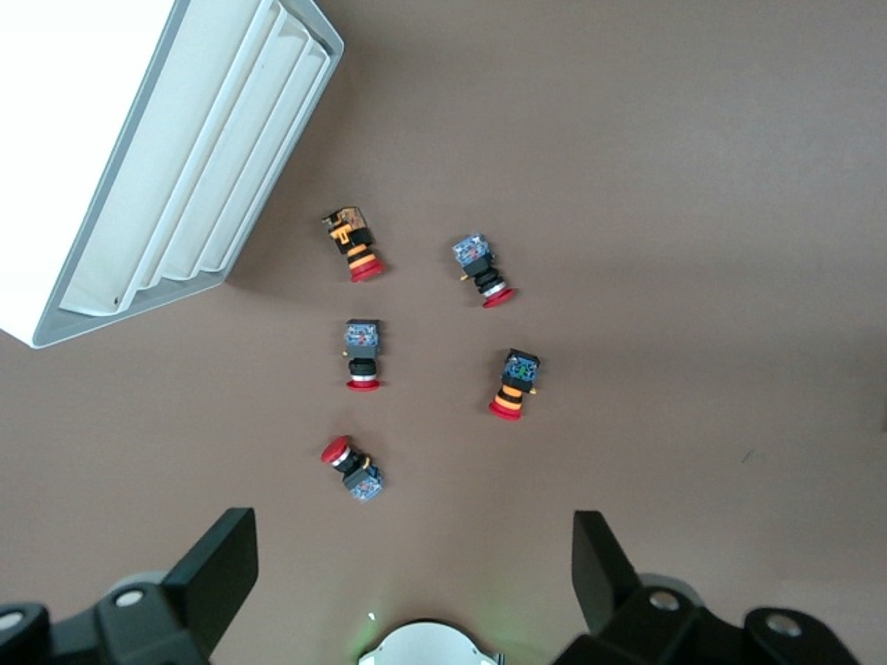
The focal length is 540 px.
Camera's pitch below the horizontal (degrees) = 76°
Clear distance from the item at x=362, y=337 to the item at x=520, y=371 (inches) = 5 inches
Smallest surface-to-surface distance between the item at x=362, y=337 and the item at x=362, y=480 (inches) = 2 inches
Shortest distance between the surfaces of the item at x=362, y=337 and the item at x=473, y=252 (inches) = 4 inches
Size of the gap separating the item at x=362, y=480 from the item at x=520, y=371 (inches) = 6 inches
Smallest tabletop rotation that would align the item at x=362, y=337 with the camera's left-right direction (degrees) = 88°
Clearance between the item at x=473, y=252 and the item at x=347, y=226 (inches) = 3 inches
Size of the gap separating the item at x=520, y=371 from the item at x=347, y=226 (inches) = 7 inches
